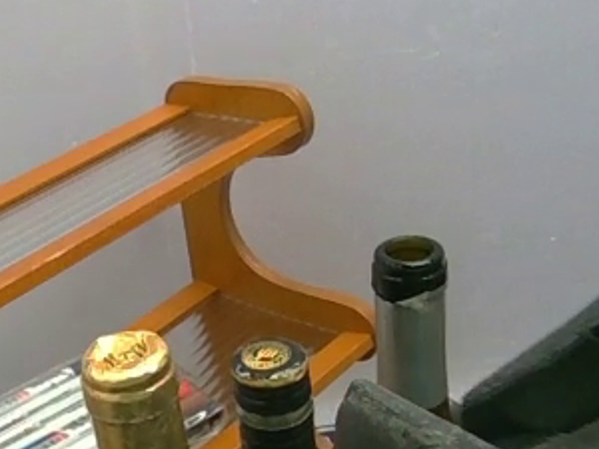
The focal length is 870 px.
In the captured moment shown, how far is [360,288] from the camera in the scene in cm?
70.1

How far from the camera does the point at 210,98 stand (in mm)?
544

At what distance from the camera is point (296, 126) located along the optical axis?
1.669 feet

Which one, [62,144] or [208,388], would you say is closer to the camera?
[208,388]

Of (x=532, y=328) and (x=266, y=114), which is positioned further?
(x=532, y=328)

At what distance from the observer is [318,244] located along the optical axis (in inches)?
26.84

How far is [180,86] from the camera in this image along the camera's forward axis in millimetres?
556

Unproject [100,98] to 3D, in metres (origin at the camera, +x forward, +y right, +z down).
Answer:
(0.607, -0.141, -0.090)

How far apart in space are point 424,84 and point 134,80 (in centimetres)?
20.2

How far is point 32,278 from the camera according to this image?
37.3 cm

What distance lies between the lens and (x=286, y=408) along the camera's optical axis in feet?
1.044

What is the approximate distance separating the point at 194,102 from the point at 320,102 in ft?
0.388

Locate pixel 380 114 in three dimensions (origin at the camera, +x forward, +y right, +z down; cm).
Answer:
(65.1, 5.2, -7.7)

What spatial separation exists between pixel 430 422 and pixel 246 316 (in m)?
0.474

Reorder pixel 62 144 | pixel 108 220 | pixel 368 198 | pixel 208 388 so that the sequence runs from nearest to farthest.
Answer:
pixel 108 220 → pixel 208 388 → pixel 62 144 → pixel 368 198

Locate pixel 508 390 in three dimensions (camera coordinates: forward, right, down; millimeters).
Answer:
(231, 50, 42)

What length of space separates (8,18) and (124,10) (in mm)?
79

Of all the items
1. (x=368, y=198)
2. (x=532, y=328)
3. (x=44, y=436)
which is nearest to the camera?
(x=44, y=436)

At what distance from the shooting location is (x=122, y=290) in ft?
2.188

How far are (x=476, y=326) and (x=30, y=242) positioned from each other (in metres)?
0.421

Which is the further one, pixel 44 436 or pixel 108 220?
pixel 44 436

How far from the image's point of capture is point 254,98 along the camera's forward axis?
0.525 meters

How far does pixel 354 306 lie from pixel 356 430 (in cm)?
40.8
